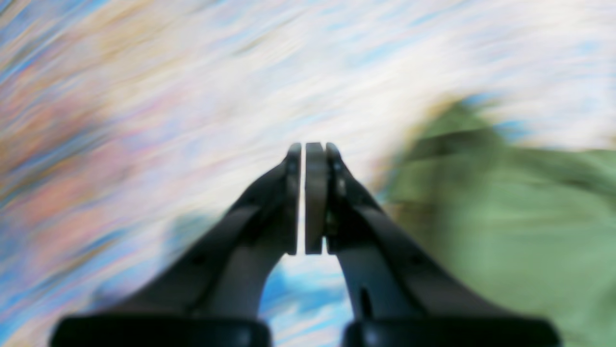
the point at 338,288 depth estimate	21.2 cm
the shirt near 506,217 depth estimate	24.2 cm
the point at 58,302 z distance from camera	18.6 cm
